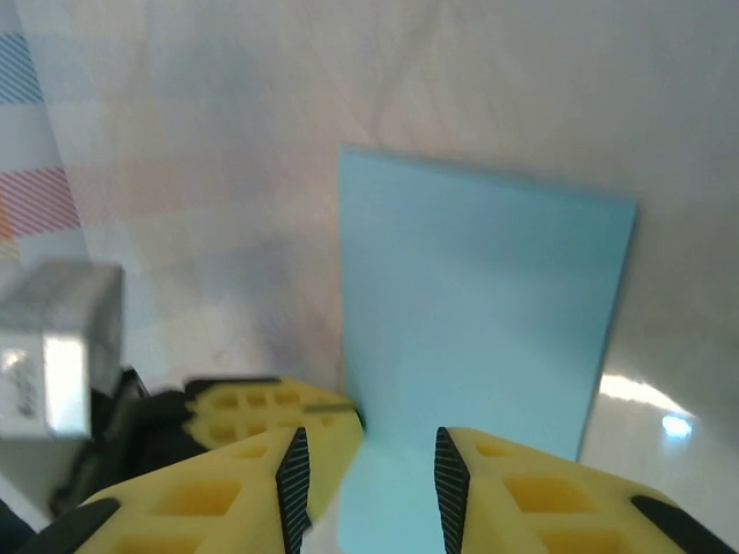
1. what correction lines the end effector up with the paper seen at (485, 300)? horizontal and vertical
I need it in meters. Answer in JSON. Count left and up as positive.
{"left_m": -0.031, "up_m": 0.013}
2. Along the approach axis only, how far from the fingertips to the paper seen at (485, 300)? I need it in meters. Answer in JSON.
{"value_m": 0.039}
